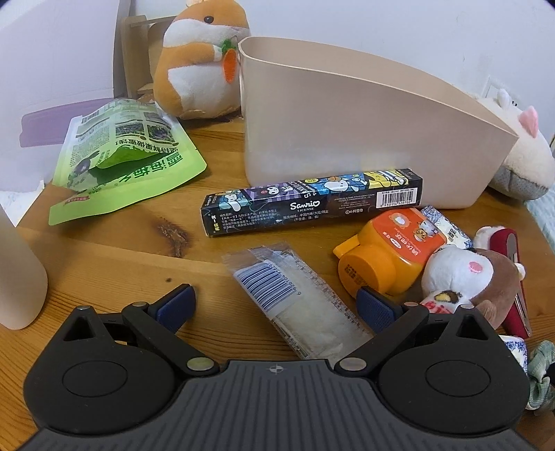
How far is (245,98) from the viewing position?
164mm

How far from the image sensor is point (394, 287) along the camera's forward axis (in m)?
0.154

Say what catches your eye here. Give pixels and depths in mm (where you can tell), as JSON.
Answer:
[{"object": "orange bottle", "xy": [388, 257], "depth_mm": 148}, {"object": "cream bottle", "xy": [17, 278]}, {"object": "brown plush squirrel", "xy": [471, 278], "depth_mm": 105}, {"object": "beige container", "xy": [353, 132], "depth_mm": 158}, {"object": "clear barcoded packet", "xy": [298, 302]}, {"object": "black Sanrio box", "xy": [312, 205], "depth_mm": 172}]

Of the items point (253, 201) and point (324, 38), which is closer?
point (253, 201)

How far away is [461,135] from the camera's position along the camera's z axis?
6.20 inches

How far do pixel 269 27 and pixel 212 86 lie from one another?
0.251 metres

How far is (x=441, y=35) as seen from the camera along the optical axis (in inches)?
13.23

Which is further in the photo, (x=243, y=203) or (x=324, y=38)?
(x=324, y=38)

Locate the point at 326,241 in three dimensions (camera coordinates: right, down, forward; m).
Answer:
(0.038, 0.011, 0.199)

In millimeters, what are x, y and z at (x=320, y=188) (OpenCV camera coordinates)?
(29, -26, 169)

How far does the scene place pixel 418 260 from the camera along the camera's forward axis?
0.485 ft

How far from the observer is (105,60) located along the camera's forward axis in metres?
0.331

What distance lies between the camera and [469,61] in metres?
0.359

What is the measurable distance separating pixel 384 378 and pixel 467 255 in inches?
3.98

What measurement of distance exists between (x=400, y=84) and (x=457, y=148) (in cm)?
20.3

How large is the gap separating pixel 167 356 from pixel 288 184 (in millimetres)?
143

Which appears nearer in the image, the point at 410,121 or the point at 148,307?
the point at 148,307

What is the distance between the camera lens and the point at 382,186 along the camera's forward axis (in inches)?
6.60
